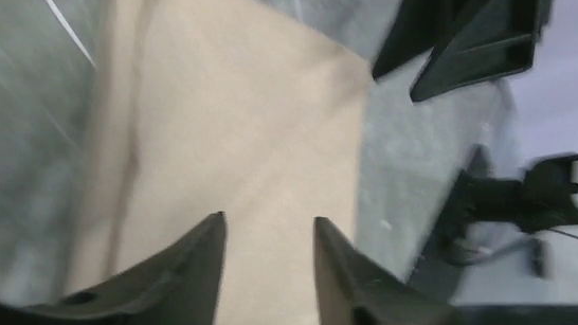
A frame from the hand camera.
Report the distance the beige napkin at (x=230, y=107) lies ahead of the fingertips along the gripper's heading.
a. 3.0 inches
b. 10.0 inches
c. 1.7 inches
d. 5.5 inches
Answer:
d.
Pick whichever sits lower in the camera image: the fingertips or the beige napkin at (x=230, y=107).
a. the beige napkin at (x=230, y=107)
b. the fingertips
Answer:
b.
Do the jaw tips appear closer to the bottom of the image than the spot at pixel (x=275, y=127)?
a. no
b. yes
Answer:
b.
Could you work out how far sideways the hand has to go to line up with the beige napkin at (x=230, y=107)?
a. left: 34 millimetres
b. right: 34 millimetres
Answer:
a.
